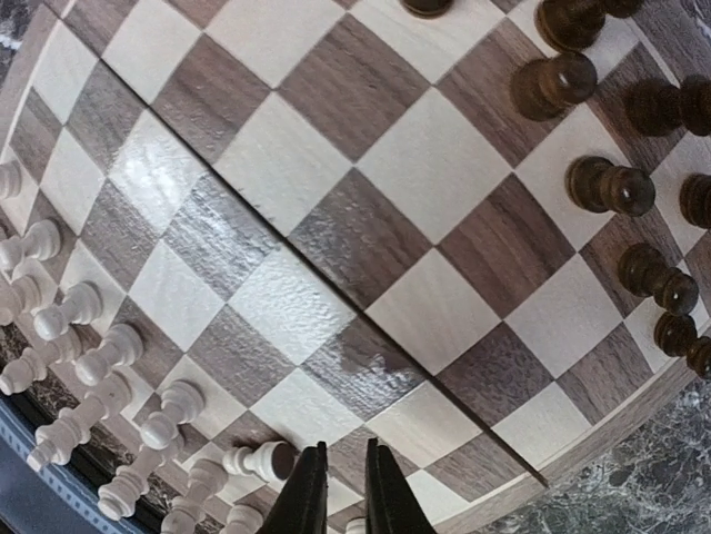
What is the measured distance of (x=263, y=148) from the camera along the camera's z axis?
10.0cm

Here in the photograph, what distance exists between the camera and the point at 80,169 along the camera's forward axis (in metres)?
0.111

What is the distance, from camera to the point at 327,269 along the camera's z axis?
0.108 m

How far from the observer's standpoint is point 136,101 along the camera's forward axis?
101 mm

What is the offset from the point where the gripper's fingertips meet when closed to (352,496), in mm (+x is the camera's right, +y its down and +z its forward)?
(3, 41, 43)

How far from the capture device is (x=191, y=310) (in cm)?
12.0

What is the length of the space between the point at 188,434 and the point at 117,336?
5.2cm

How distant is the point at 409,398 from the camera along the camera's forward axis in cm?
11.7

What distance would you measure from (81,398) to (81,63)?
0.150 metres

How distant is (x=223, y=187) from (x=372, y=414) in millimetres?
86

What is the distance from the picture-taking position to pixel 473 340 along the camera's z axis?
107 mm

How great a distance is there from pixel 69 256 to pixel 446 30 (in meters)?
0.152

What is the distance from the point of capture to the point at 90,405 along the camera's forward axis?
0.399ft

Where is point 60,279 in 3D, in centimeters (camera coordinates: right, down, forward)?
(-11.9, 0.5, 12.9)

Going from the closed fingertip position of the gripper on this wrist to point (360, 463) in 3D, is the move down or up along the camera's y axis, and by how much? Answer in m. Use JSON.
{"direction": "down", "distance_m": 0.021}

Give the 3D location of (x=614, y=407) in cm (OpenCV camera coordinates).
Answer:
(9.7, 5.0, 10.7)

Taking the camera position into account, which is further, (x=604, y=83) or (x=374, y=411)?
(x=374, y=411)

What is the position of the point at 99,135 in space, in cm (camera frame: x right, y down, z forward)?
(-8.4, -4.5, 10.6)

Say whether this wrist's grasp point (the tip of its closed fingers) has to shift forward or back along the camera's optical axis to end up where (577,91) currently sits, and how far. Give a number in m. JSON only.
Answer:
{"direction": "back", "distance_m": 0.032}

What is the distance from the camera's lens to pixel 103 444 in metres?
0.198

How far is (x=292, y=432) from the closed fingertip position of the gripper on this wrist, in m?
0.042

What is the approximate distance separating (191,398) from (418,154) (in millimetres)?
113

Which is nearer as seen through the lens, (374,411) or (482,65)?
(482,65)

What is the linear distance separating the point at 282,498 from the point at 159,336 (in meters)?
0.083
